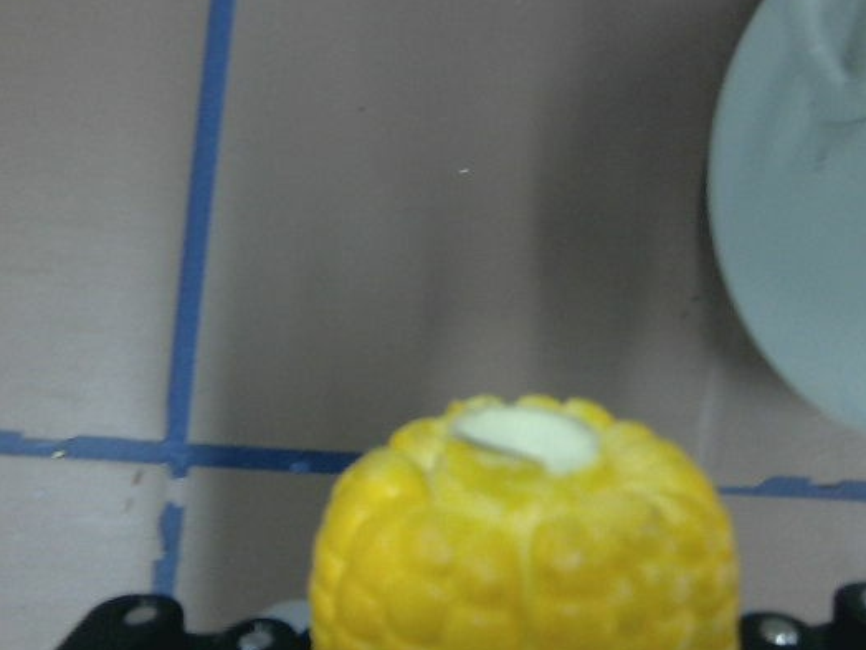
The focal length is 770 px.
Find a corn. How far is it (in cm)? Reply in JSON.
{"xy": [529, 536], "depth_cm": 9.3}
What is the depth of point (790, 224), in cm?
27.9
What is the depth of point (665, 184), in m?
0.35
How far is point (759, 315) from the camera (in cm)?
33.1
